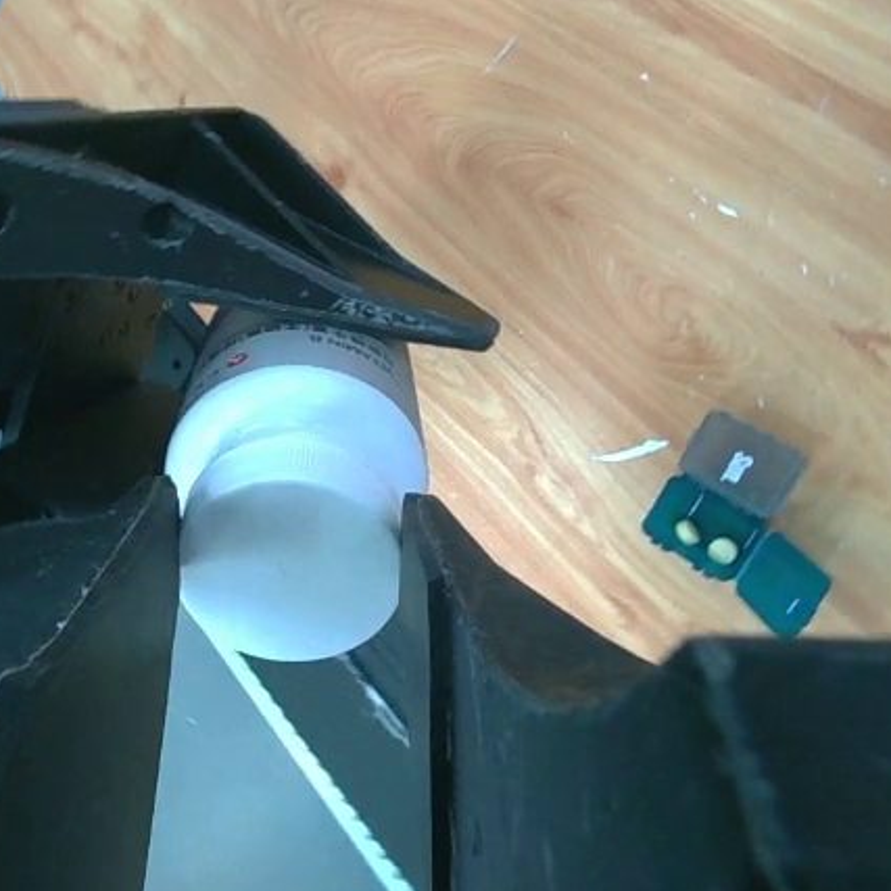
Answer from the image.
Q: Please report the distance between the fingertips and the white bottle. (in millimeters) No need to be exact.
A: 9
